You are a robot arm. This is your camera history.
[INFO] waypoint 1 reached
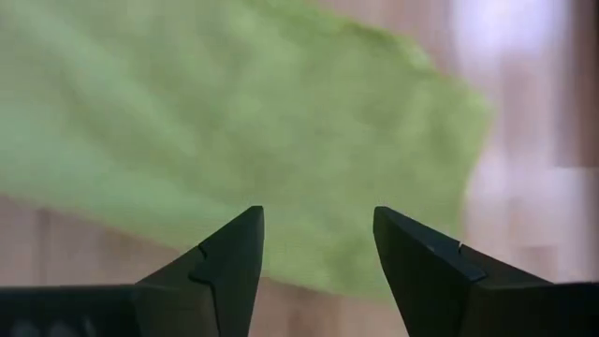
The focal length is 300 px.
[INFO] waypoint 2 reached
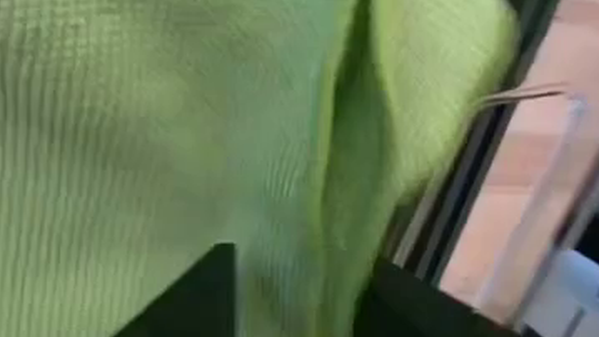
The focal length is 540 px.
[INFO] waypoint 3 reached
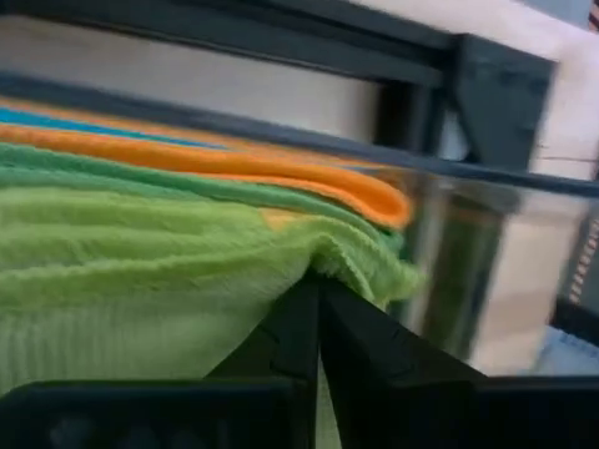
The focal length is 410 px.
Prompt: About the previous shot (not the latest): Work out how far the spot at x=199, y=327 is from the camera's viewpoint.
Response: 6.9 centimetres

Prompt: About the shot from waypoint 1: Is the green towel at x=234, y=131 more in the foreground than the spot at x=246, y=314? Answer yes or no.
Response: no

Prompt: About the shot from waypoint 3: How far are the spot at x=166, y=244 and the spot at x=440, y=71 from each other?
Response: 12.3 centimetres

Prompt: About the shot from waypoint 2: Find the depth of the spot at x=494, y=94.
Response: 24.7 centimetres

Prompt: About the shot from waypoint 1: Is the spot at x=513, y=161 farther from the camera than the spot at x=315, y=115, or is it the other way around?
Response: the spot at x=513, y=161

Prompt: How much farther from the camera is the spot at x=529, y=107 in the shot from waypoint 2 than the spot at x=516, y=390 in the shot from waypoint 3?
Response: 23.3 centimetres

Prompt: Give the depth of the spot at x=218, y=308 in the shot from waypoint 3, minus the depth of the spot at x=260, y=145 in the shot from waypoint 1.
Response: -6.4 centimetres

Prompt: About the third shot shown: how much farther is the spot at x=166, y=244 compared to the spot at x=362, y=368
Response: 2.7 centimetres

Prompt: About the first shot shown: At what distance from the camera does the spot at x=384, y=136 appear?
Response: 18.3 centimetres

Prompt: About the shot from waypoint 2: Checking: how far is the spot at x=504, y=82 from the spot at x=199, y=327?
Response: 21.2 centimetres

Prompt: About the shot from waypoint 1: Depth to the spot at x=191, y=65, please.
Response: 15.7 centimetres

